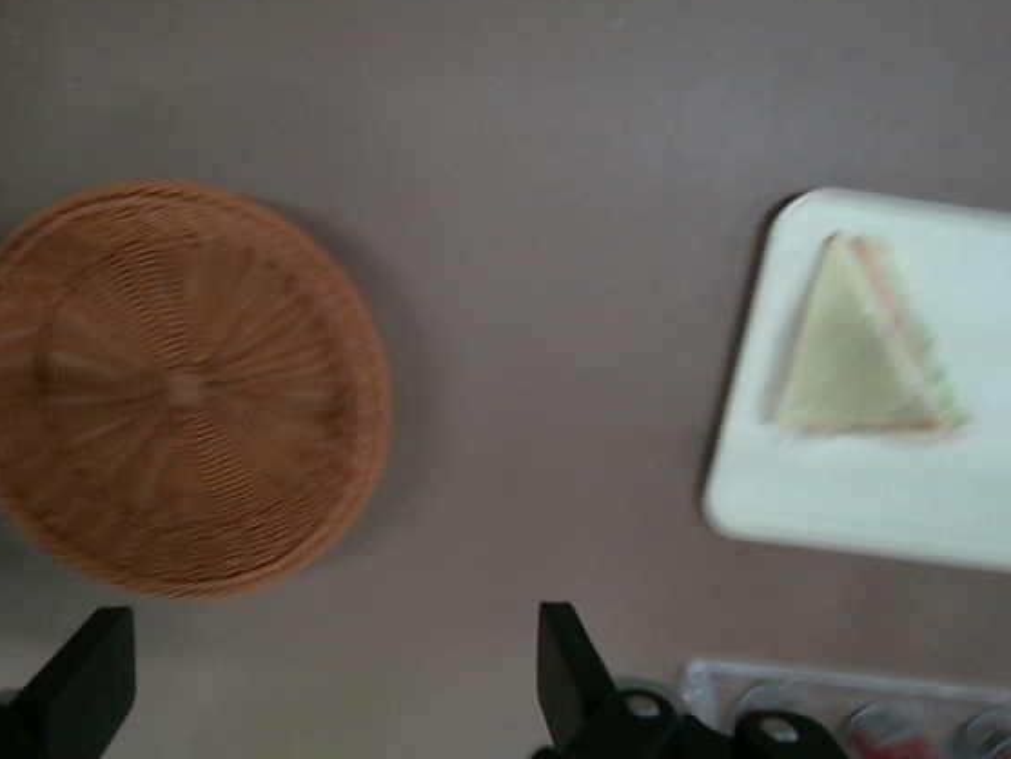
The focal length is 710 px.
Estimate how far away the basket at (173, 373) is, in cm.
49.6
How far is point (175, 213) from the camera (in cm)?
46.4
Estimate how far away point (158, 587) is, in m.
0.499
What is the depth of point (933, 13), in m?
0.480
